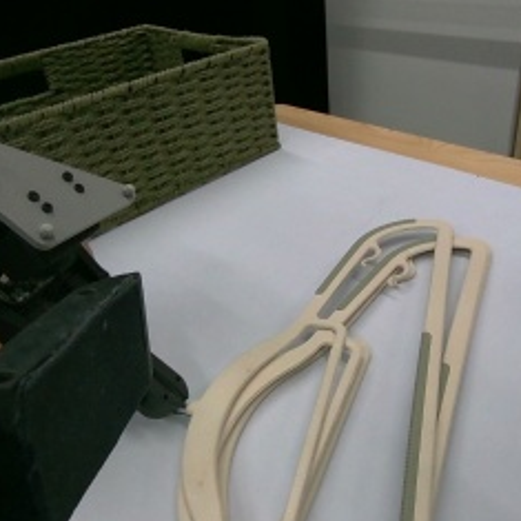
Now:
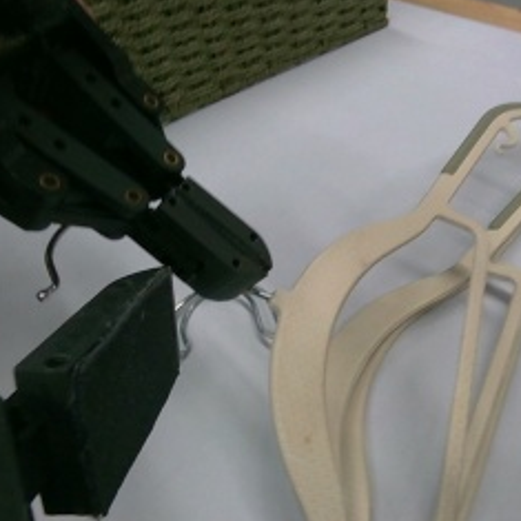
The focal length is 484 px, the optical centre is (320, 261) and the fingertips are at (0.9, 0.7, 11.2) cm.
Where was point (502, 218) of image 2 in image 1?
[347, 301]
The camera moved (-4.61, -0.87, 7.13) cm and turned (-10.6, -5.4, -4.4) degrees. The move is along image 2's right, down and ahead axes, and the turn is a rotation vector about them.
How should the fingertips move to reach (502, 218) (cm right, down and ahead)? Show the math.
Match in image 1: (347, 301)
Lens distortion: small
With the camera's turn undone = (347, 301) rotated by (10.6, 5.4, 4.4) degrees = (394, 215)
Shift in x = 394 - 502 = -108 px
Pixels from centre = 394 - 320 = 74 px
Depth = (focal length * move right - pixels from centre * move ahead) / shift = (484 * (-4.61) - 74 * 7.13) / (-108) = (-2231.24 - 527.62) / (-108) = -2758.86 / (-108) = 25.5 cm
Right of the camera = (x - centre x) * depth / focal length = (502 - 320) * 25.5 / 484 = 9.6 cm
Down from the camera = (y - centre y) * depth / focal length = (218 - 261) * 25.5 / 484 = -2.3 cm
Offset = (right, down, depth) - fingertips = (9.6, -2.3, 25.5) - (0.9, 0.7, 11.2) = (8.7, -3.0, 14.3) cm
Would the fingertips close on that exact spot? no
